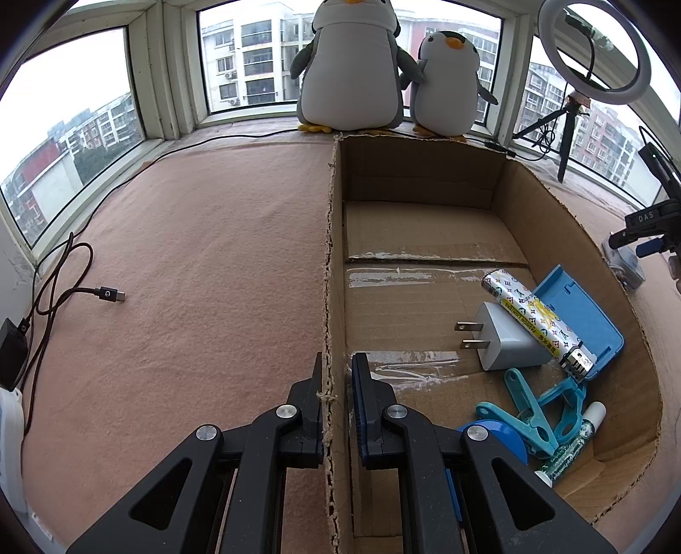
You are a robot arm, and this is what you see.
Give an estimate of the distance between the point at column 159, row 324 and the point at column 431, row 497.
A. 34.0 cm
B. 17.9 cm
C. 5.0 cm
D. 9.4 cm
B
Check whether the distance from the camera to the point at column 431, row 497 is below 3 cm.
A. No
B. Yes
A
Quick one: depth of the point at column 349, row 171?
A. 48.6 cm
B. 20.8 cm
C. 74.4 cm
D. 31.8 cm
B
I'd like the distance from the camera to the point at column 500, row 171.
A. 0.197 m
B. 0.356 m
A
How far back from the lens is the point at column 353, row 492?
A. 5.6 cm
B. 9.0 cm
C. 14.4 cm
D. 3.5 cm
B
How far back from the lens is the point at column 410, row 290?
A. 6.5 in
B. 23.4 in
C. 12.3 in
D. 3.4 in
A
